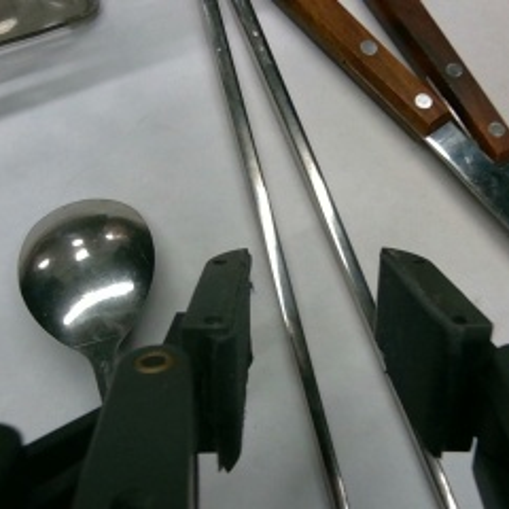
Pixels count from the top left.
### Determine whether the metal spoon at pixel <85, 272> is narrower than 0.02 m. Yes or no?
no

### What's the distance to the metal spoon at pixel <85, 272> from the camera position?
Depth: 0.124 m.

